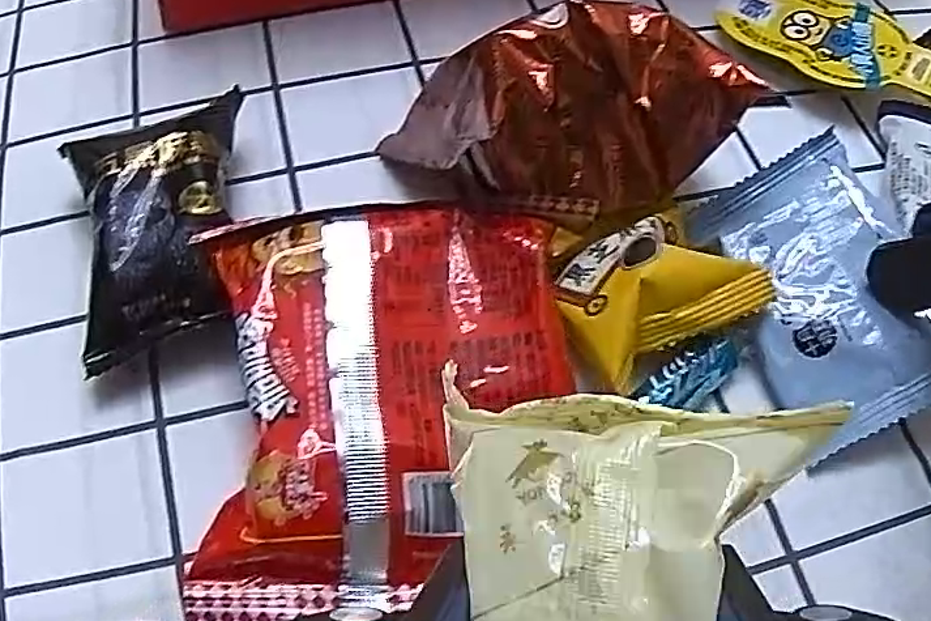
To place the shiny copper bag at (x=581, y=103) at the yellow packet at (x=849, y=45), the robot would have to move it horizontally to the right in the image.
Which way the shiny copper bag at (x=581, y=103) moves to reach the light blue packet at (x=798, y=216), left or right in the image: right.
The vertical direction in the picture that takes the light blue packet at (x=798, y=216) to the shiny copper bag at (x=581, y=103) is up.
